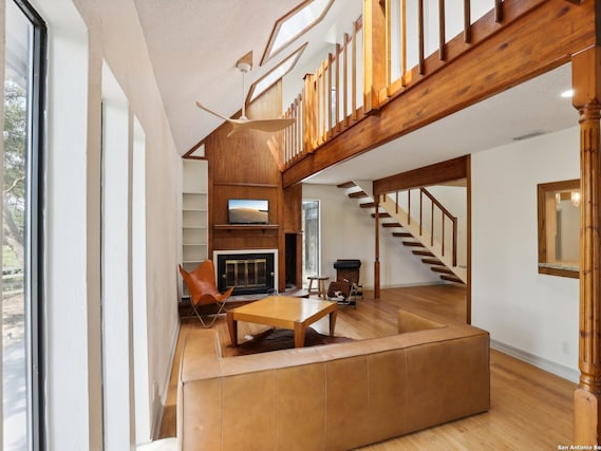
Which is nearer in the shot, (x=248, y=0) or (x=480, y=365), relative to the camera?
(x=248, y=0)

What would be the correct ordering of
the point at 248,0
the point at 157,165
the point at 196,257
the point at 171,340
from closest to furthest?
1. the point at 248,0
2. the point at 157,165
3. the point at 171,340
4. the point at 196,257

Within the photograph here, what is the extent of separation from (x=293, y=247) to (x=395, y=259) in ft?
7.90

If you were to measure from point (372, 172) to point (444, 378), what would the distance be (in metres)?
3.64

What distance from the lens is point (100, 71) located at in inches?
48.4

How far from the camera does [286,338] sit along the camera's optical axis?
4.10 meters

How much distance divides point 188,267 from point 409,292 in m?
4.51

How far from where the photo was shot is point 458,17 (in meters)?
3.31

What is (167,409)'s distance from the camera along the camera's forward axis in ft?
8.60

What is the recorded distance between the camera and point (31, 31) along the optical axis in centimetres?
100

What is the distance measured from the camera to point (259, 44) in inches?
107

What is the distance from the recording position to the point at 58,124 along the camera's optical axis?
105cm

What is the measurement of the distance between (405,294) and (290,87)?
17.2ft

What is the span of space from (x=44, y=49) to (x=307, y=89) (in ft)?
12.7

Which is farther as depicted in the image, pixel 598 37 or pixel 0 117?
pixel 598 37

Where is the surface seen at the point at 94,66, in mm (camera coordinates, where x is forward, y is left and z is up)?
(1157, 719, 558)

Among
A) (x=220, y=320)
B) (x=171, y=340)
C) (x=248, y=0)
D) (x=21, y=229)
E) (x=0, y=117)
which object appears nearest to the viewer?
(x=0, y=117)

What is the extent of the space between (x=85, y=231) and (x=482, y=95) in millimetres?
2029

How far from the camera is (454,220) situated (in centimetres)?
625

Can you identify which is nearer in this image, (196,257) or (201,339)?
(201,339)

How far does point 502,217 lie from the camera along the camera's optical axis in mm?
3712

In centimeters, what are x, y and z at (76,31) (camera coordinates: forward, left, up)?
(106, 72, 62)

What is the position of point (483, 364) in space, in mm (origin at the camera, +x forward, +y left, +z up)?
(2334, -1340, -1022)
